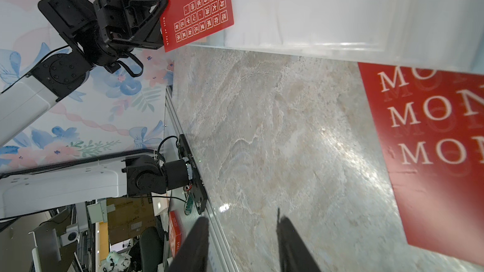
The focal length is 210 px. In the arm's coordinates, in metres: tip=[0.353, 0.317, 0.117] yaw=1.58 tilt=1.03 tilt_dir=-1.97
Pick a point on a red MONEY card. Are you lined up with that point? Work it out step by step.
Red MONEY card: at (198, 12)
Spot straight below the gripper: (368, 174)
Error right in the picture ≈ -0.212 m
Error up in the picture ≈ 0.149 m
Picture right, in the arm's axes = (cos(yaw), sin(yaw)) = (cos(1.58), sin(1.58)) = (-0.009, 1.000)
Picture up, in the arm's axes = (-sin(yaw), cos(yaw)) = (-1.000, -0.009)
Move = error right × picture right + error up × picture up = -0.212 × (-0.009, 1.000) + 0.149 × (-1.000, -0.009) = (-0.147, -0.213) m
Target = tip + move = (0.353, 0.317) + (-0.147, -0.213) = (0.206, 0.104) m
Length of the move = √((-0.147)² + (-0.213)²) = 0.259 m
Lined up (within 0.02 m)? 0.259 ≥ 0.02, so no
